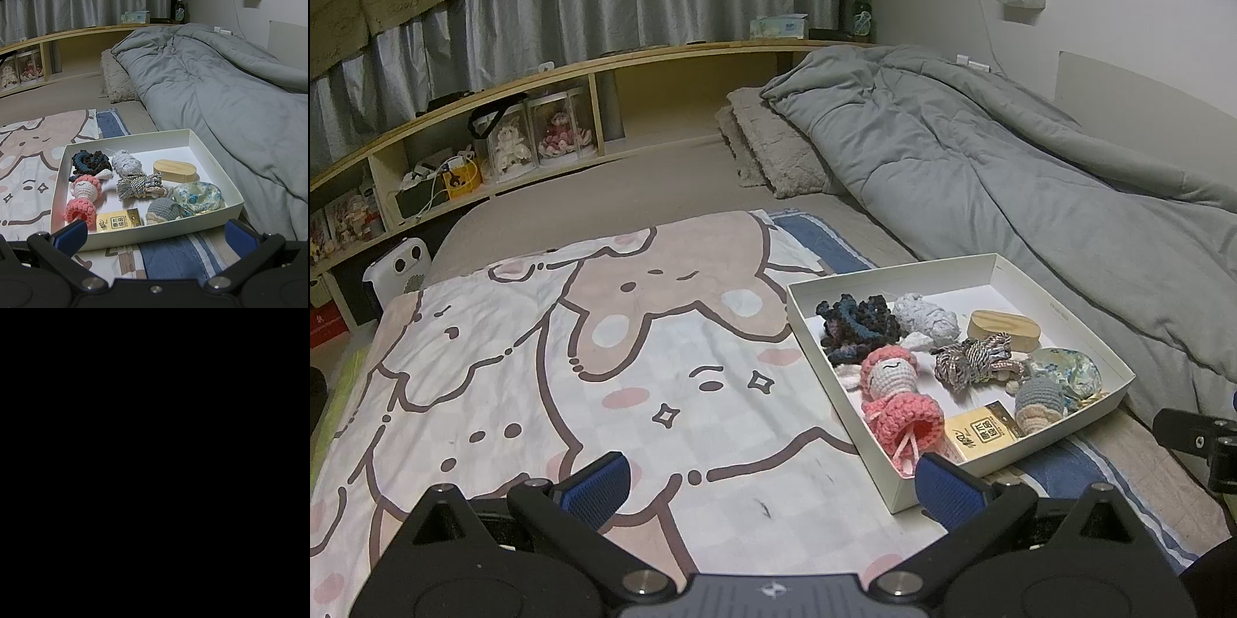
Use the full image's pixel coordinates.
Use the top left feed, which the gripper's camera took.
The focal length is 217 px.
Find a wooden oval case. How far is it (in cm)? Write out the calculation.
Pixel: (174, 171)
Edge pixels: (153, 168), (198, 175)
Size in the image = sqrt((198 - 153)**2 + (175 - 168)**2) = 46 px
Actual size ~ 9.5 cm
Depth = focal length * actual size / size in the image = 217 * 9.5 / 46 = 44.8 cm
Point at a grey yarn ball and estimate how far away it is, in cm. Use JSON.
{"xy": [126, 162], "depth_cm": 43.6}
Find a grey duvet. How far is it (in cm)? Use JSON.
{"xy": [255, 97], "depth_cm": 48.2}
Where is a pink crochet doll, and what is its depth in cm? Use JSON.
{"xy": [84, 195], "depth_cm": 36.0}
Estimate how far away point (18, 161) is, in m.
0.510
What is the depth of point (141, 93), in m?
0.773
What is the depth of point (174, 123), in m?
0.591
